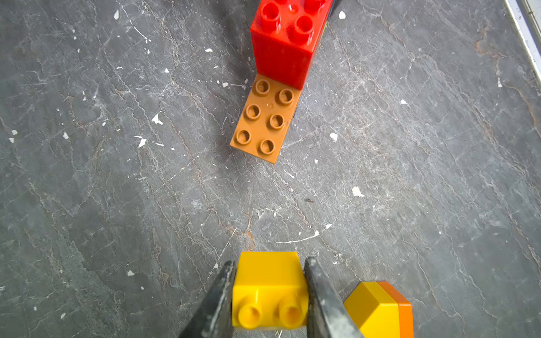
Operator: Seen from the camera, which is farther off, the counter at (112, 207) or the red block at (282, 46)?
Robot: That would be the counter.
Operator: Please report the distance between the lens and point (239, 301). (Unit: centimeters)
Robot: I'd say 8.0 cm.
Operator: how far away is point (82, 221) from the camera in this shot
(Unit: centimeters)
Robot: 18.1 cm, roughly.
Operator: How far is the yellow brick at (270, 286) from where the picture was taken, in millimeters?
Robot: 81 mm.
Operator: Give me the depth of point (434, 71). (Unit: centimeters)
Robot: Point (434, 71) sits about 18.1 cm away.
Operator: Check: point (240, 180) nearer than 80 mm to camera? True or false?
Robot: false
